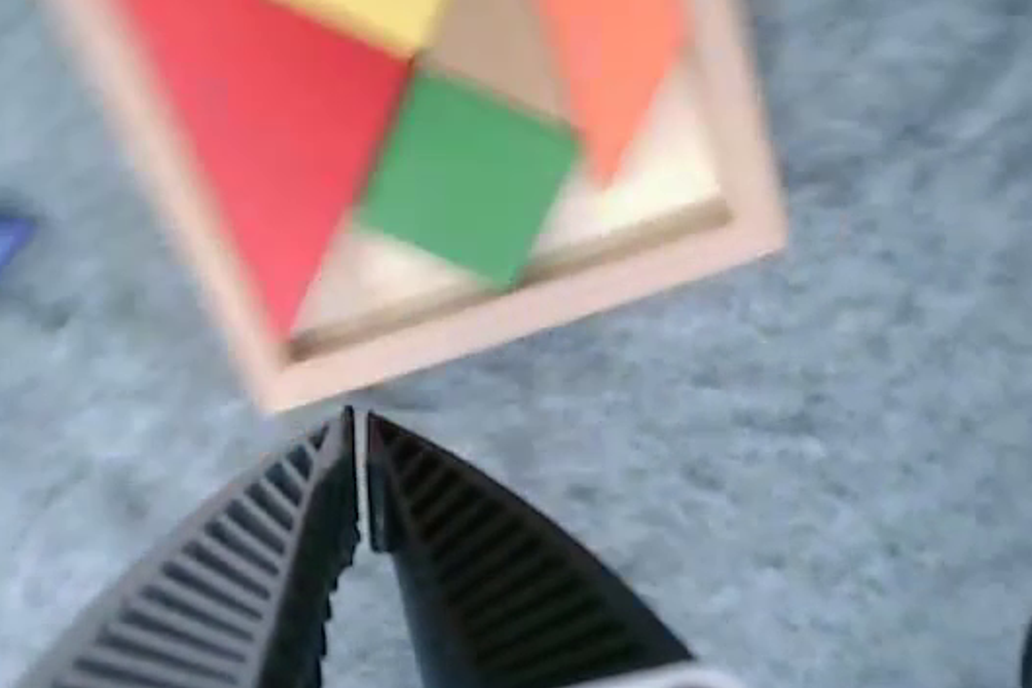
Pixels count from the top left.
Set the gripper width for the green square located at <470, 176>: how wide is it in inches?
About 1.4 in across.
